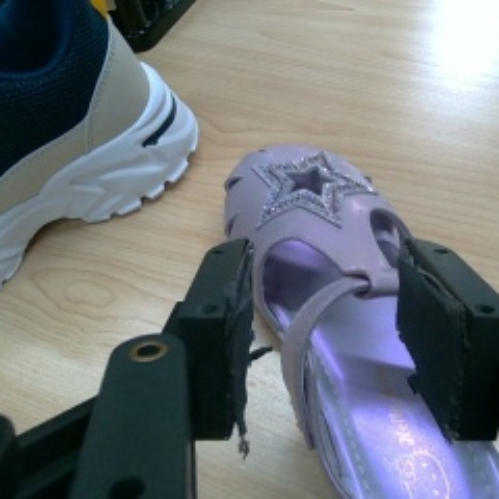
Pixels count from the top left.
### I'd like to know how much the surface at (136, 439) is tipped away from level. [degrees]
31 deg

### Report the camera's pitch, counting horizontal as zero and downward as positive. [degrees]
53 deg

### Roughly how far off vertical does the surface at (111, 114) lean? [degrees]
2 deg

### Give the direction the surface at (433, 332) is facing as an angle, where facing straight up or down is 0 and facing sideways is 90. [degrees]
82 deg

